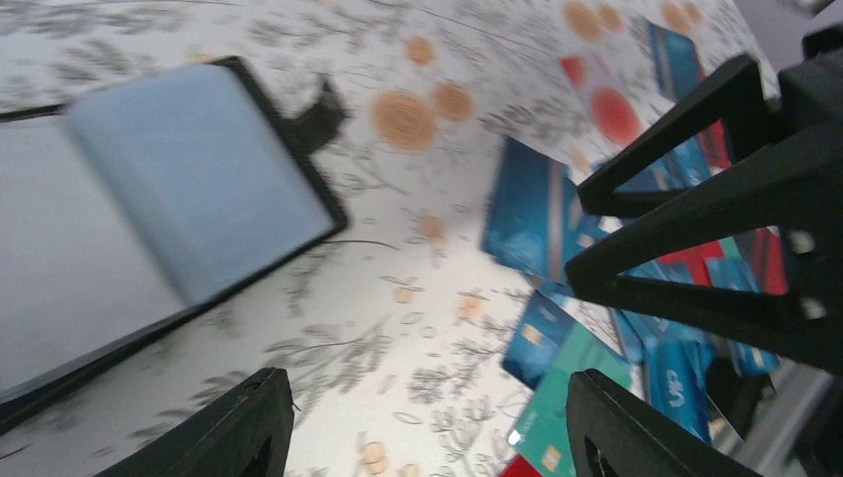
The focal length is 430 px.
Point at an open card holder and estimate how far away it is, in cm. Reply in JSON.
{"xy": [149, 219], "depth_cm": 18.1}
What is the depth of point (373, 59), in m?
0.256
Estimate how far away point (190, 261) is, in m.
0.183
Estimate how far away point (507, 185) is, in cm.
26.9
